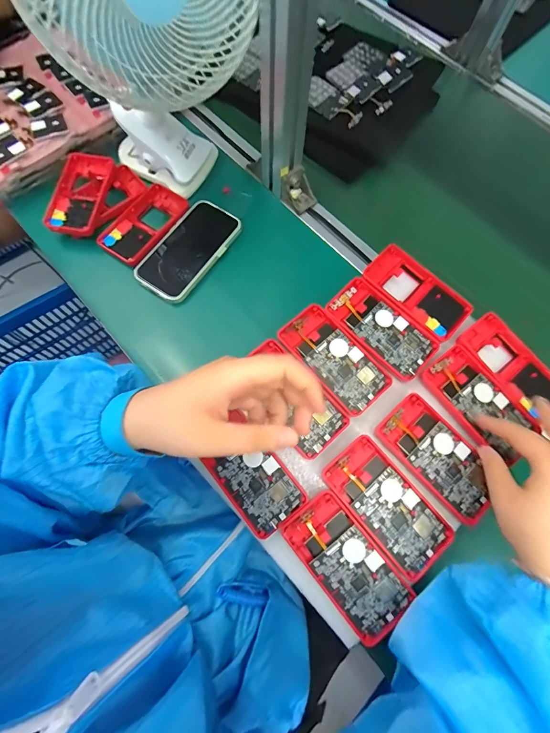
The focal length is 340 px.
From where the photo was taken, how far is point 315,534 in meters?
0.314

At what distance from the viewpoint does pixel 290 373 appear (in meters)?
0.231

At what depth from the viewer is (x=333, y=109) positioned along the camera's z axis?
52.2cm

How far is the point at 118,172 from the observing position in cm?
48.9

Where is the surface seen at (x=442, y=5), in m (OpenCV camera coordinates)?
(0.359, -0.774, 0.726)

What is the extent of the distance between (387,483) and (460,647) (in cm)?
12.5

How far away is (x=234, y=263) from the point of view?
1.605ft

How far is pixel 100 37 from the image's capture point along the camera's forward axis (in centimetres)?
29.4

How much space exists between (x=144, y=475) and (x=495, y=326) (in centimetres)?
46.3

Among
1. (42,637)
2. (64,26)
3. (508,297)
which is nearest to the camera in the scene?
(42,637)

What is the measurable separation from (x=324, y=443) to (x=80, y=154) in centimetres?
50.9

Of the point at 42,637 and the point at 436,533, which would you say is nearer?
the point at 42,637

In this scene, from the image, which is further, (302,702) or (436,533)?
(302,702)

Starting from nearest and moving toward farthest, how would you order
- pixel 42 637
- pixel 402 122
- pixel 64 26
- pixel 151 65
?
1. pixel 42 637
2. pixel 64 26
3. pixel 151 65
4. pixel 402 122

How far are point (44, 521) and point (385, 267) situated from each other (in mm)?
409

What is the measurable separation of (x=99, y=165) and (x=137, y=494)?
45.1cm

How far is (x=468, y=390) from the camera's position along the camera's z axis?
0.358 meters

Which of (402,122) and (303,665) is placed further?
(402,122)

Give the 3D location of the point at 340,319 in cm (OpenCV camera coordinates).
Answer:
(7.4, -5.4, 38.2)

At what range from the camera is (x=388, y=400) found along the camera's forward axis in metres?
0.353

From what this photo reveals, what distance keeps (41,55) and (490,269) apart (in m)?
0.814

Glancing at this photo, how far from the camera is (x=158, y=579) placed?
29.1 centimetres

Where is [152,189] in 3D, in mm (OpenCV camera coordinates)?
(-171, -247, 474)
